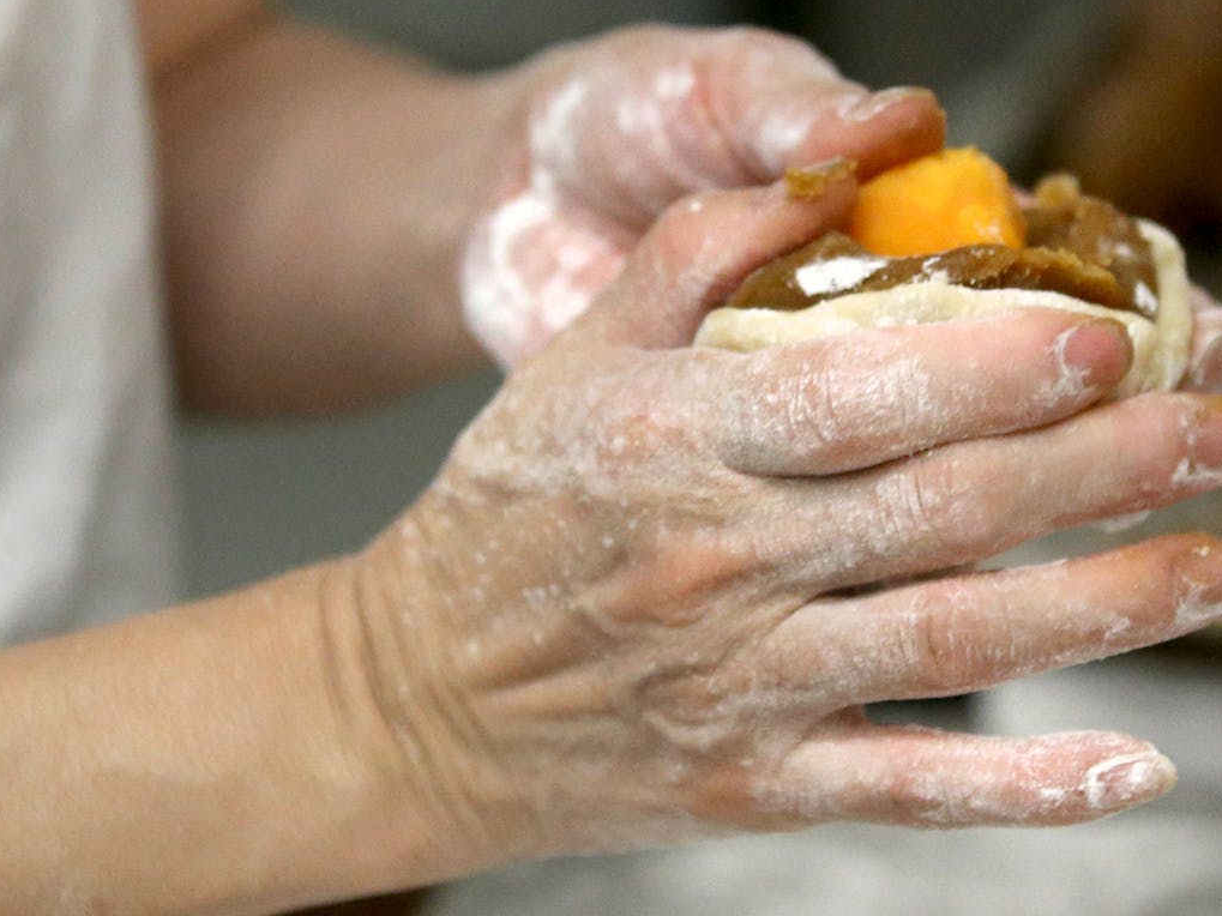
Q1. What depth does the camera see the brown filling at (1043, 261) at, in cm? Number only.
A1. 45.6

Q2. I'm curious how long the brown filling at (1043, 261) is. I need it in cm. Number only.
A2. 7.5

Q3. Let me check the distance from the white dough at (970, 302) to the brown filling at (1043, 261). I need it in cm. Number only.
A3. 1.7

